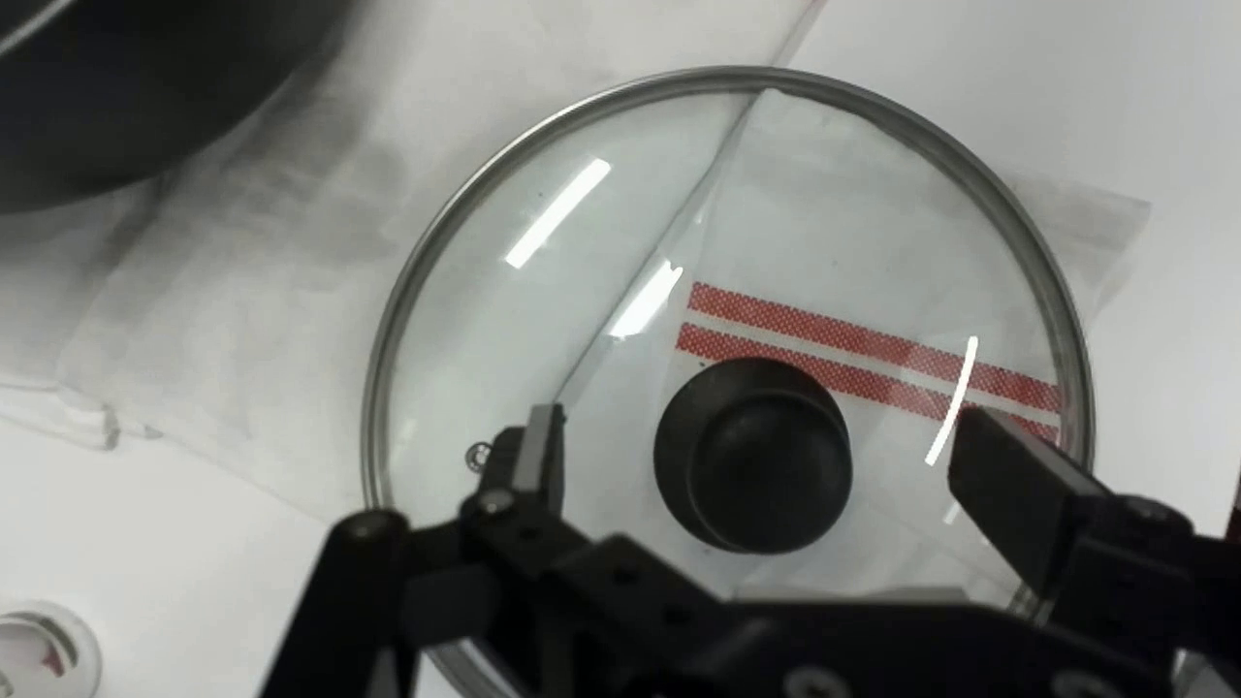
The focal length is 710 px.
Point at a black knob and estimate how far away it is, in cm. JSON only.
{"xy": [751, 434], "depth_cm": 19.0}
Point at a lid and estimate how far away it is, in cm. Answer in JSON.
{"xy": [734, 268], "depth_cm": 25.2}
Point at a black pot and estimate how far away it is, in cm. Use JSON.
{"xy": [136, 76], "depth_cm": 16.4}
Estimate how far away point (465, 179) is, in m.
0.24
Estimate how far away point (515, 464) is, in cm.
13.1
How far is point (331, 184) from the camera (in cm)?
24.2
